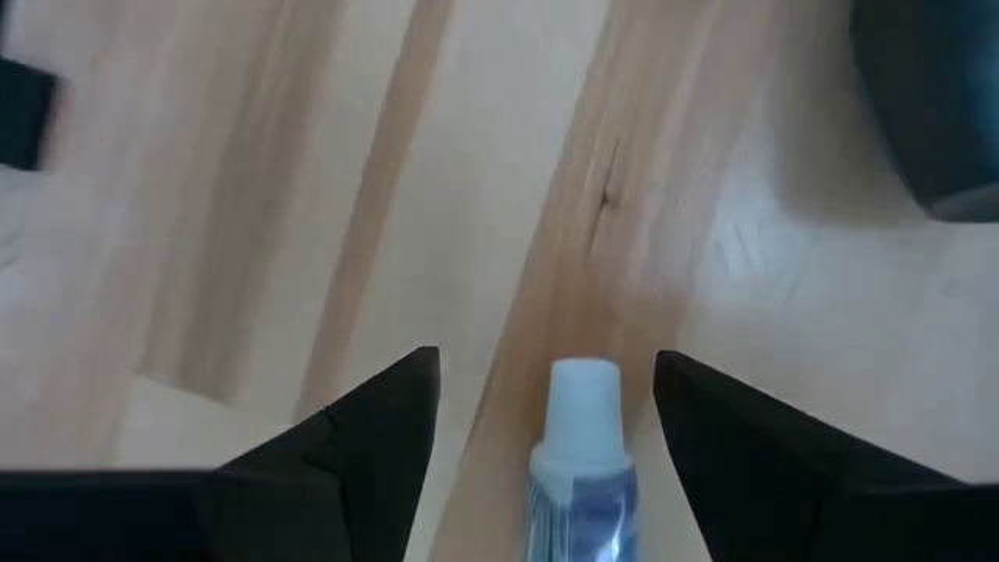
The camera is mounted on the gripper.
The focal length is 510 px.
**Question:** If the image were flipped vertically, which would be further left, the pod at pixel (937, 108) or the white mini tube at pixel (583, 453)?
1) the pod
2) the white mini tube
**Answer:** 2

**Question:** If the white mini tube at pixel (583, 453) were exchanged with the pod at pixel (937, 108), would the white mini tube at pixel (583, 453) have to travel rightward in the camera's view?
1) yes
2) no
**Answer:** 1

